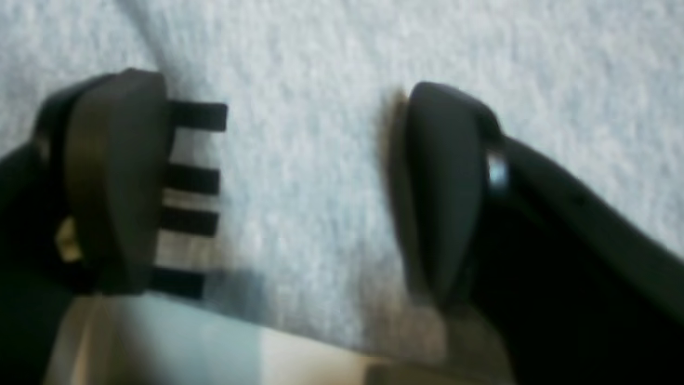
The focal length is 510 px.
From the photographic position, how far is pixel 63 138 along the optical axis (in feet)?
0.251

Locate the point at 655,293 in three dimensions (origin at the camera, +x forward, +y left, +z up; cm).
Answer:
(6.2, -3.4, -1.1)

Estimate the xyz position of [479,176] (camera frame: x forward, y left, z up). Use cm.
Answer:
(8.3, -2.1, 0.3)

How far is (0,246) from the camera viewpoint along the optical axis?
0.066m

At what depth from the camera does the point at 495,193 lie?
0.082 meters

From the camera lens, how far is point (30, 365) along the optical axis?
7.4cm

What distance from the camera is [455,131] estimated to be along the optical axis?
91 mm

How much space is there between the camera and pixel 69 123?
0.076 metres

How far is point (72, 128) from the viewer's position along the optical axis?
74 millimetres

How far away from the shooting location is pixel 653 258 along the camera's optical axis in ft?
0.222

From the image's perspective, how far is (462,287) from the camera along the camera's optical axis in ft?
0.299
